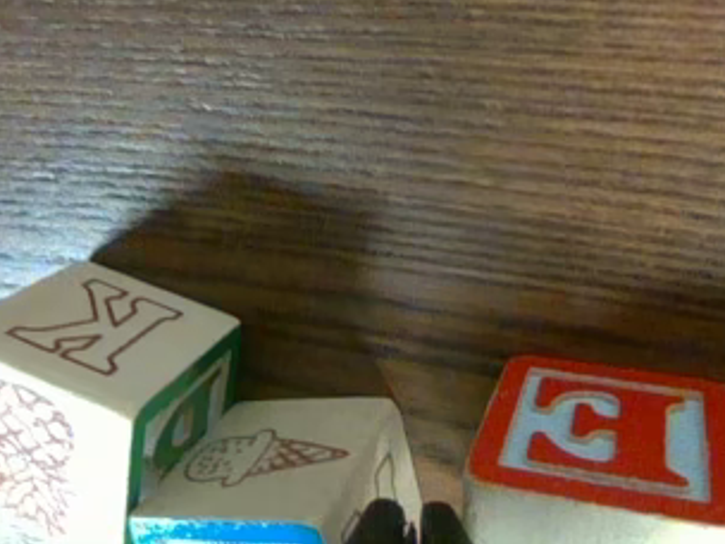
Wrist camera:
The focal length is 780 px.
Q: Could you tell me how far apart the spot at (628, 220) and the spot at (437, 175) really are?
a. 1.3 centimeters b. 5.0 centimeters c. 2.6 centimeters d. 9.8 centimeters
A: c
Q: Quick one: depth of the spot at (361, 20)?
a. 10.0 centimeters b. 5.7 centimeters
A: a
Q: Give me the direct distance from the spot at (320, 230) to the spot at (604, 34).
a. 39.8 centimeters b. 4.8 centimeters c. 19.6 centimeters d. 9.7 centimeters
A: b
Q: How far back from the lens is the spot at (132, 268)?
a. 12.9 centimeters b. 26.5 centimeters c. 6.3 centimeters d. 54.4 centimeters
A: a
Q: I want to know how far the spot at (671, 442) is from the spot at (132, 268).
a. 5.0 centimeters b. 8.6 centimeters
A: b
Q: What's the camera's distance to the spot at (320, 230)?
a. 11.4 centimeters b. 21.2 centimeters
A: a
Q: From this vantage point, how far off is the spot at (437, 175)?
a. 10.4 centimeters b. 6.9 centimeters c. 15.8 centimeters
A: a
